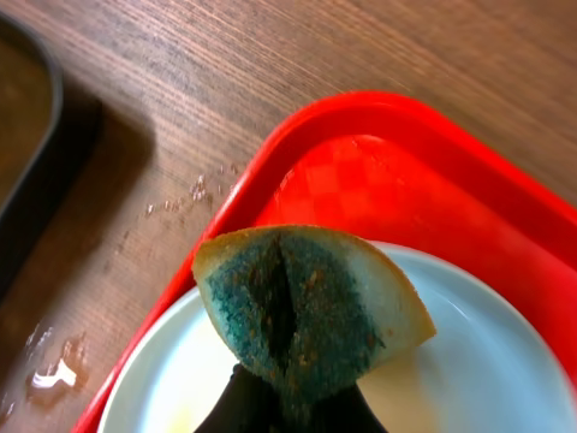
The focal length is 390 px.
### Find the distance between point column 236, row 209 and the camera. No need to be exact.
6 inches

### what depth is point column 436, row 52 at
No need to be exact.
6 inches

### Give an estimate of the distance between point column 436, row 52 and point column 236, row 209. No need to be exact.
4 inches

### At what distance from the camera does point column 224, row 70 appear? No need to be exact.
6 inches

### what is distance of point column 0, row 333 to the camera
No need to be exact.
7 inches

